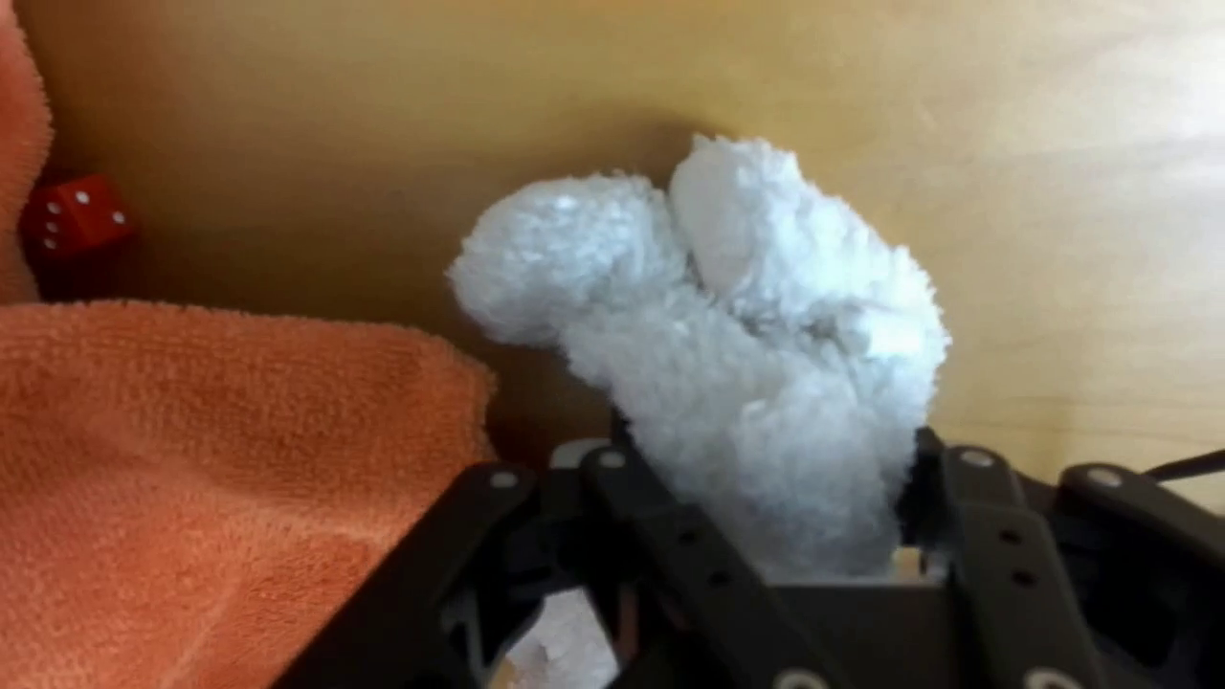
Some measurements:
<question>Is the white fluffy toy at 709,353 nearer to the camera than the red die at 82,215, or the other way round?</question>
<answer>the white fluffy toy</answer>
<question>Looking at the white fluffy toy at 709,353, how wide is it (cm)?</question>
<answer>6 centimetres</answer>
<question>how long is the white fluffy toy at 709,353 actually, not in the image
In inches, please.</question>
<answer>4 inches</answer>
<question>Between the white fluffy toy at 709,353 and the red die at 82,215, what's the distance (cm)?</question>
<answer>15 centimetres</answer>
